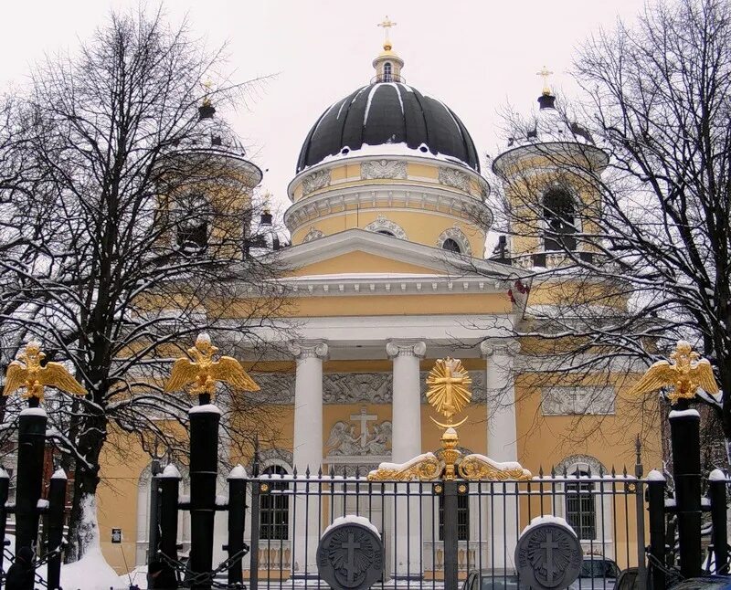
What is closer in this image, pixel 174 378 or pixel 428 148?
pixel 174 378

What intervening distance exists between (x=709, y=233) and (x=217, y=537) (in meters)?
15.5

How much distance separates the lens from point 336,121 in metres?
37.2

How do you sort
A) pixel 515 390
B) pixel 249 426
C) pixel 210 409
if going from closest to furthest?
pixel 210 409 → pixel 249 426 → pixel 515 390

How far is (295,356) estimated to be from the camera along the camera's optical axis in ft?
91.8

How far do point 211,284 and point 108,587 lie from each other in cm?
539

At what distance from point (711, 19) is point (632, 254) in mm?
3925

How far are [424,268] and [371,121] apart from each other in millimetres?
9635

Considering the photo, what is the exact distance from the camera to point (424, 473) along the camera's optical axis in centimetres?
1049

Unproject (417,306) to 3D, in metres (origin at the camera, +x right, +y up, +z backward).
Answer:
(1.35, -0.30, -27.77)

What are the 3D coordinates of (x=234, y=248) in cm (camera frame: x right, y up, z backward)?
(-235, 83, -1908)

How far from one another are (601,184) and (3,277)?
35.1 feet

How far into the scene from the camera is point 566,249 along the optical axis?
17.2m

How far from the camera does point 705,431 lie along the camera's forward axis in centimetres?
2100

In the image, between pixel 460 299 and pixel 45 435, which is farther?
pixel 460 299

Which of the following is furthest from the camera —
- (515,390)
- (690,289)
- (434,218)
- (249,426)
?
(434,218)

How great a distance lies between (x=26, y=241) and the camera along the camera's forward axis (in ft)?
58.1

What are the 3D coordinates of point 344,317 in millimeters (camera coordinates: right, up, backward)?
(-565, -589, -27953)

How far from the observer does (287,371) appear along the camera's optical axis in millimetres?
29516

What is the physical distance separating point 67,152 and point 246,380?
10148 mm

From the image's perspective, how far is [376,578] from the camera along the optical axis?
33.0ft

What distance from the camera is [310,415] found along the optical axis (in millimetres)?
27141
